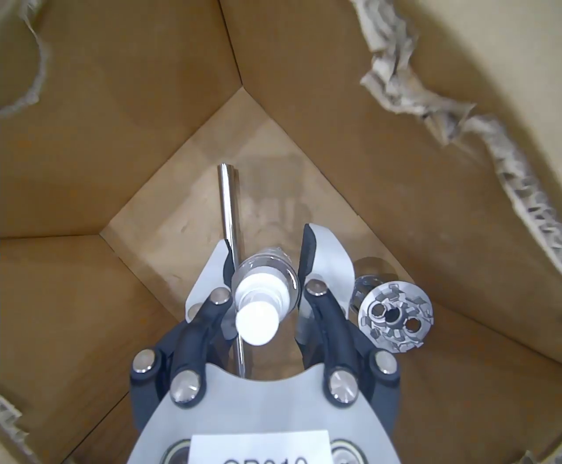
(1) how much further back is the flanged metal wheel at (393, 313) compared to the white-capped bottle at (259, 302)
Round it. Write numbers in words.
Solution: Ten centimetres
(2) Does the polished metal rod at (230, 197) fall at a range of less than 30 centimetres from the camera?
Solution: Yep
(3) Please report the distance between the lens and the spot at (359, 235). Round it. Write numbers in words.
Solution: Twenty-two centimetres
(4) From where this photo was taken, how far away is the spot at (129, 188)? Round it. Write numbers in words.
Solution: Twenty-one centimetres
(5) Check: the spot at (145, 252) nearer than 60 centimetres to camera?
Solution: Yep
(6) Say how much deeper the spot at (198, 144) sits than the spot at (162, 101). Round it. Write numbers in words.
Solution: Six centimetres
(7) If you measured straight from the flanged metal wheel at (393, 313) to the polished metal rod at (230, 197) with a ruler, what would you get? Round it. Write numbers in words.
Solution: Eighteen centimetres
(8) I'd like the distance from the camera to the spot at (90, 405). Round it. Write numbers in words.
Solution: Thirteen centimetres
